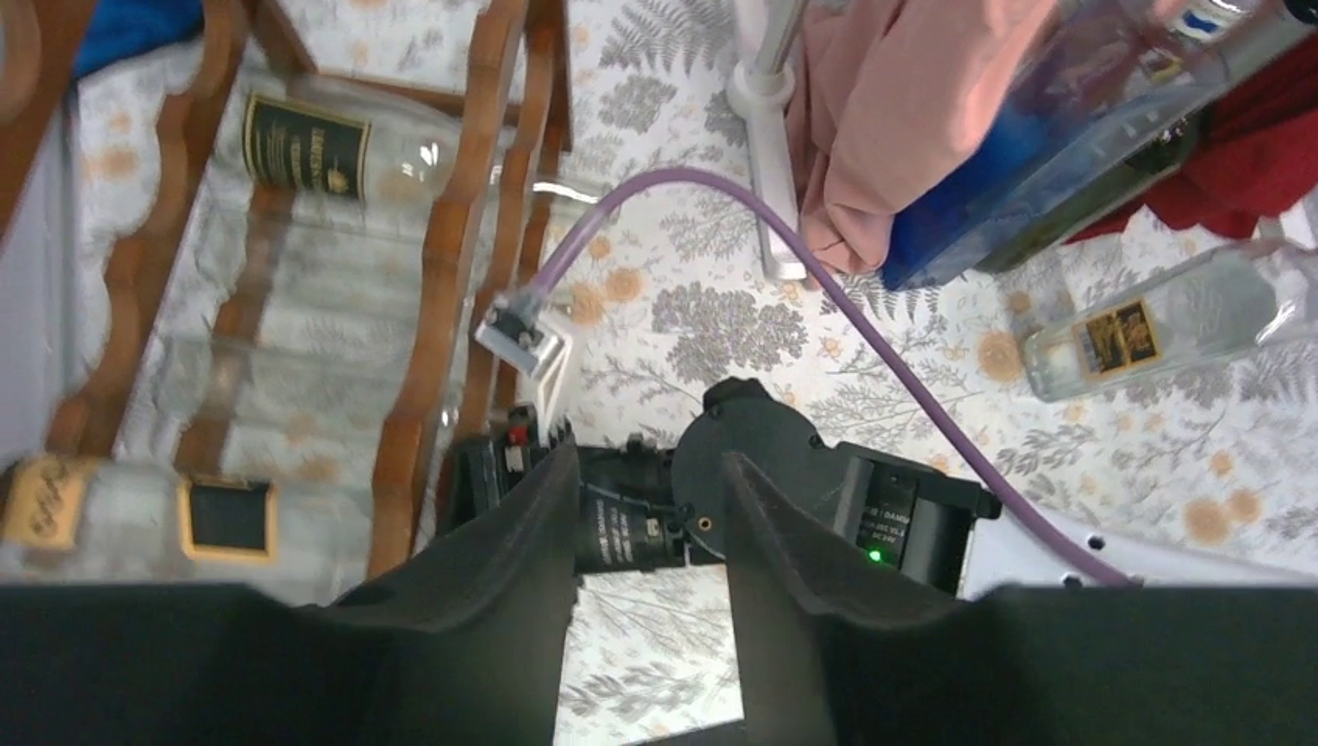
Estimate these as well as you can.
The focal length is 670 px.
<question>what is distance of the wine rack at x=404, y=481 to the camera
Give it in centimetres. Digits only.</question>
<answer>25.9</answer>
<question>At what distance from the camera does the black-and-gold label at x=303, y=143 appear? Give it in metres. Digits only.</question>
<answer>0.471</answer>
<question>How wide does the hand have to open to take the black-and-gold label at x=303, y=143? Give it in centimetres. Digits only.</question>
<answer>8.3</answer>
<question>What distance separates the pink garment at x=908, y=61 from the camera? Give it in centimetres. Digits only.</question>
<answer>36.1</answer>
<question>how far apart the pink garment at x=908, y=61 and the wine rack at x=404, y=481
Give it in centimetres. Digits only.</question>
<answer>33.2</answer>
